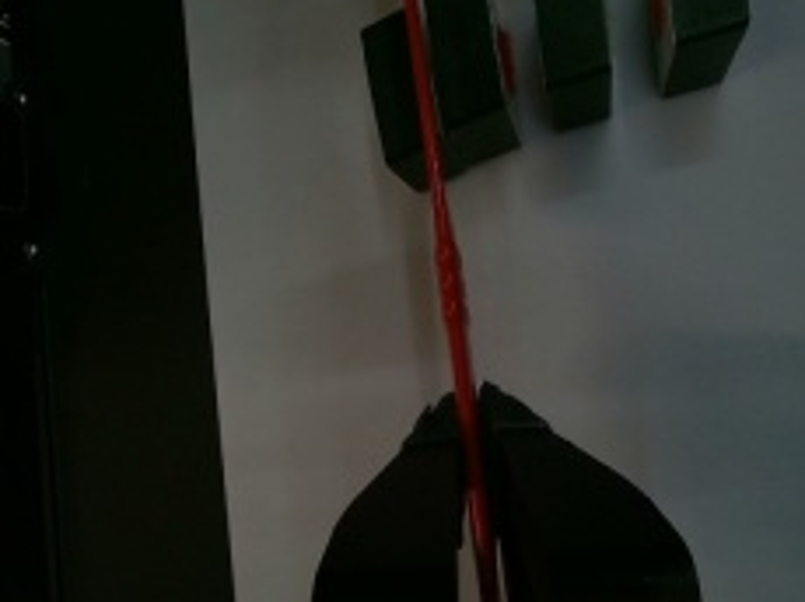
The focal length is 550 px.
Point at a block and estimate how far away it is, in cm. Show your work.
Pixel: (575, 40)
Endpoints: (540, 28), (603, 21)
Apparent span = sqrt((603 - 540)^2 + (28 - 21)^2) = 63 px
Actual span ≈ 1.8 cm
Depth = focal length * actual span / apparent span = 550 * 1.8 / 63 = 15.7 cm
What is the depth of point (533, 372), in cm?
19.2
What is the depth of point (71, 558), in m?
0.246
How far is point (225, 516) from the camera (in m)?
0.224
